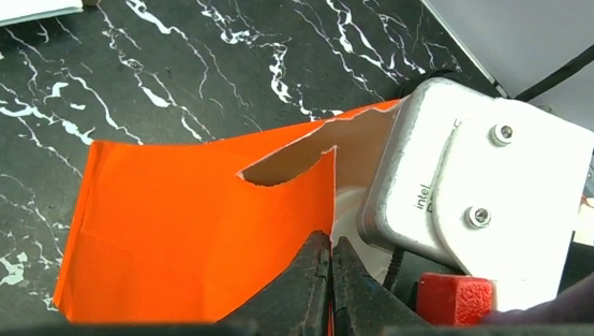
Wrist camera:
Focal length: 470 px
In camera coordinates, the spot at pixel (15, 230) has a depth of 14.7 in.
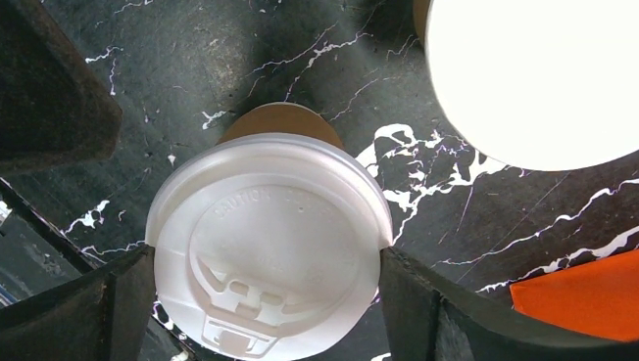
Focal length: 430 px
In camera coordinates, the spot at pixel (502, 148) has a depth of 5.3 in.
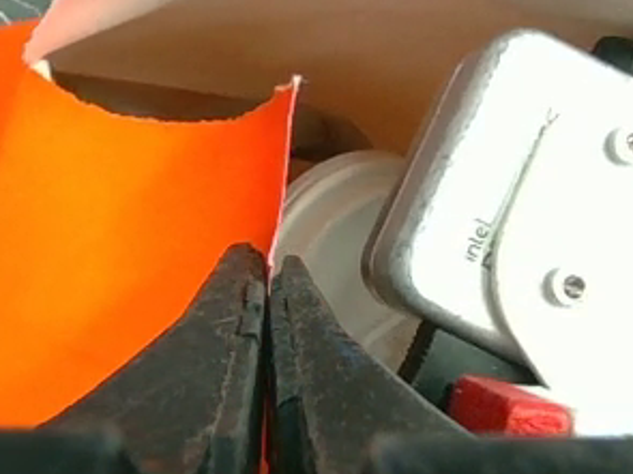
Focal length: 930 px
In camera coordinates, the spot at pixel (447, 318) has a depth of 4.6 in.
